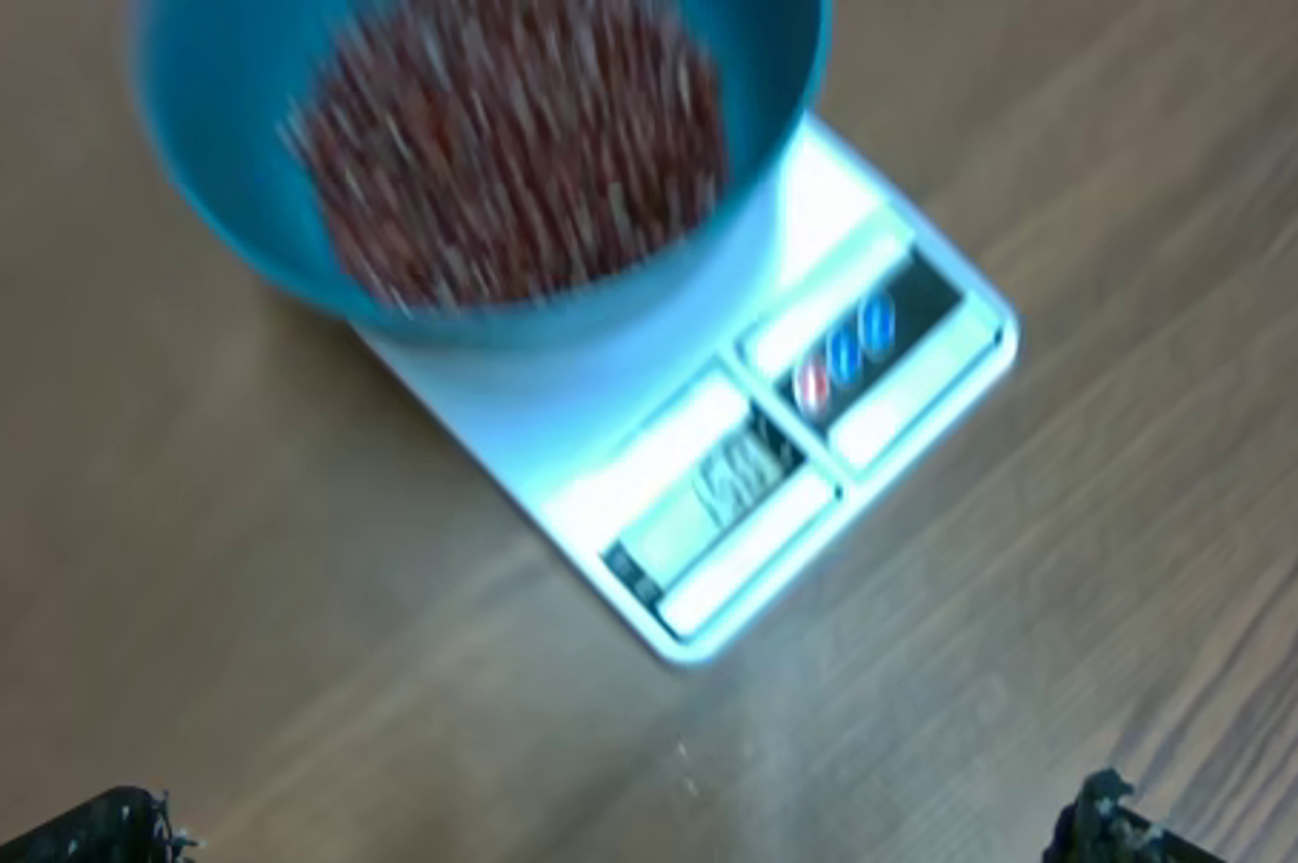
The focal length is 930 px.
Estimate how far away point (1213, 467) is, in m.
0.292
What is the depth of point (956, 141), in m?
0.319
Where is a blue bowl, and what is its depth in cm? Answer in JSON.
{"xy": [230, 55], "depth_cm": 25.1}
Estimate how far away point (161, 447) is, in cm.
30.9
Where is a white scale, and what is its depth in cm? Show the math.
Position in the image: (693, 441)
Endpoints: (525, 510), (876, 178)
Span in the image = sqrt((876 - 525)^2 + (510 - 178)^2) = 483 px
True span: about 15.2 cm
Depth = focal length * true span / span in the image = 930 * 15.2 / 483 = 29.3 cm
